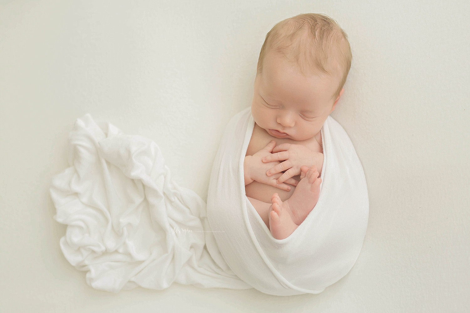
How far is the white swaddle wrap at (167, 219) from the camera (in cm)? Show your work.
Edges: (51, 197), (368, 205)
True size ≈ 36.0 cm
Size in the image = sqrt((368 - 51)^2 + (205 - 197)^2) = 317 px
Focal length ≈ 690 px
Distance = focal length * true size / size in the image = 690 * 36.0 / 317 = 78.4 cm
